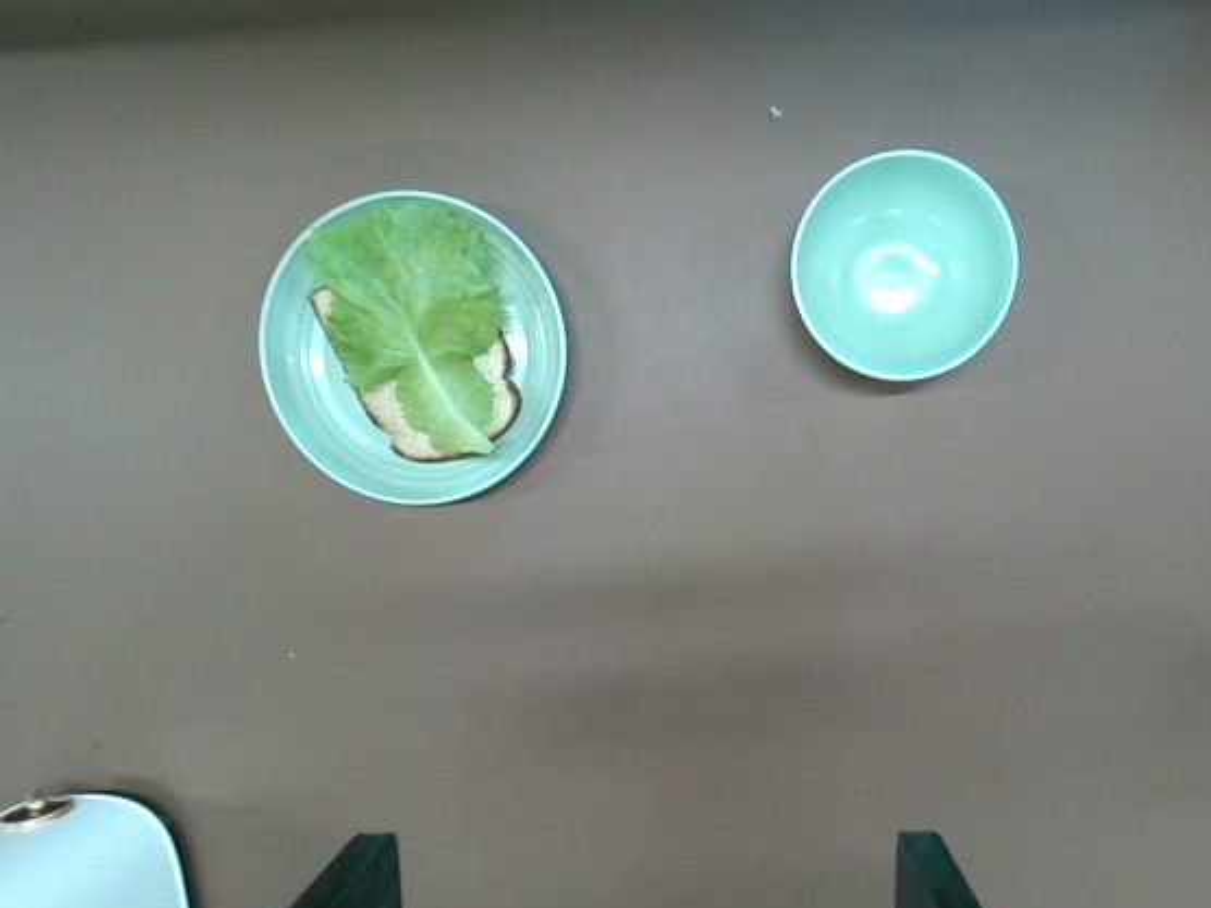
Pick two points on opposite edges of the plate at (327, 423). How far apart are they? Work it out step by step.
Physical size ≈ 19.7 cm
Opposite edges: (260, 347), (565, 347)
Size in pixels = 565 - 260 = 305 px
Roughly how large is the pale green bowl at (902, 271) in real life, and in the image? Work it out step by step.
Physical size ≈ 13.4 cm
Opposite edges: (904, 151), (904, 379)
Size in pixels = 379 - 151 = 228 px
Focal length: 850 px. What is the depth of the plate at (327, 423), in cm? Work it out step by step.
Distance = focal length × physical size / size in pixels = 850 × 19.7 / 305 = 54.9 cm
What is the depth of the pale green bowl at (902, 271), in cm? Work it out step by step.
Distance = focal length × physical size / size in pixels = 850 × 13.4 / 228 = 50.0 cm
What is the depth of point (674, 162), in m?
0.549
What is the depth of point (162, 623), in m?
0.593
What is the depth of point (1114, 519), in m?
0.571
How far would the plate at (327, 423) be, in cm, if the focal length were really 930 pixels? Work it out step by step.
Distance = focal length × physical size / size in pixels = 930 × 19.7 / 305 = 60.1 cm
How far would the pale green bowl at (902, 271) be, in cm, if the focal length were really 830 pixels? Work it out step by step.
Distance = focal length × physical size / size in pixels = 830 × 13.4 / 228 = 48.8 cm
